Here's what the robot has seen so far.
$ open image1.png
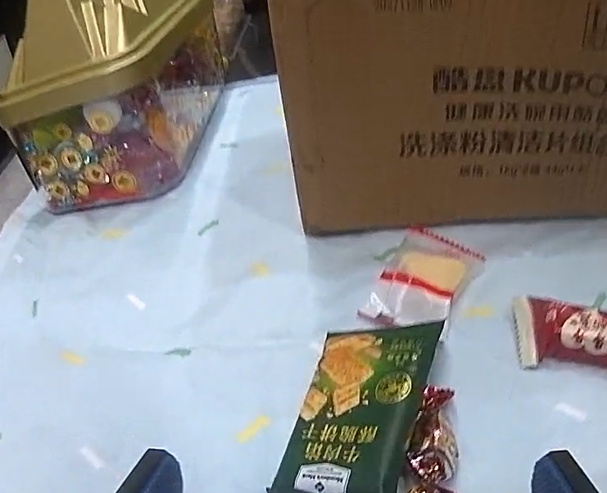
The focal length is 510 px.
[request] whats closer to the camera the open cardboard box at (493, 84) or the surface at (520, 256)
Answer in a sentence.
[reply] It's the open cardboard box at (493, 84).
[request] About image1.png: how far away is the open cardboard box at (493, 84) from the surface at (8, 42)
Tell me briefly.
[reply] Just about 172 cm.
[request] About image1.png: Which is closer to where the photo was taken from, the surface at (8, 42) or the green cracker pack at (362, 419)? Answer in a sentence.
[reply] I'd say the green cracker pack at (362, 419).
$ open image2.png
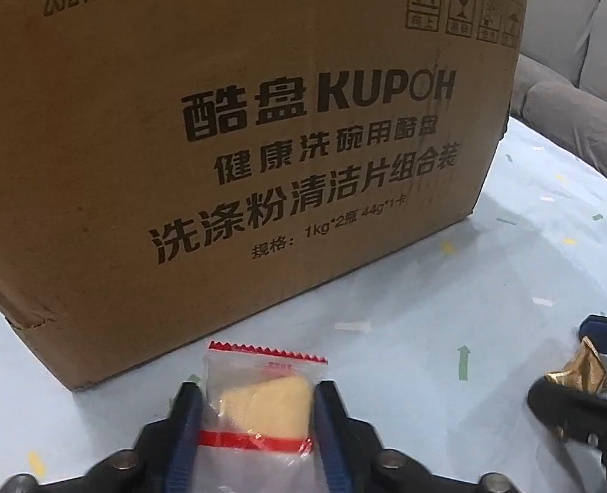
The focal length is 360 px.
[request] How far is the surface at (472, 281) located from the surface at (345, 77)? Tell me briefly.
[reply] Best guess: 12 cm.
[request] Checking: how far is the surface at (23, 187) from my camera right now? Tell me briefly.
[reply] 6 cm from the camera.
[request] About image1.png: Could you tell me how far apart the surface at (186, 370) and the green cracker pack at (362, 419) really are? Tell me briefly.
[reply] About 9 cm apart.
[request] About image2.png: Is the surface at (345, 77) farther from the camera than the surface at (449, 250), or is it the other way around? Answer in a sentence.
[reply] The surface at (449, 250) is further.
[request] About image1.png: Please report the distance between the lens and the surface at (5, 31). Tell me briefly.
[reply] Depth: 140 cm.
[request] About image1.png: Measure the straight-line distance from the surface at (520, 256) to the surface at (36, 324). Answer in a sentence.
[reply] I'd say 27 cm.
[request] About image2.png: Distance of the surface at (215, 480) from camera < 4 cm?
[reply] No
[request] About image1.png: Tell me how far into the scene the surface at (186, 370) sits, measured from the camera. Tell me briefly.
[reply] Close to 22 cm.
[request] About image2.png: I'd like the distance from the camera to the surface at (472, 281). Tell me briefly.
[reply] About 17 cm from the camera.
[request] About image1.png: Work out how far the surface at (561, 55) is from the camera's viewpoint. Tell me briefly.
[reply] Roughly 20 cm.
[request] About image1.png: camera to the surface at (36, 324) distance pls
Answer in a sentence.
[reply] That's 26 cm.
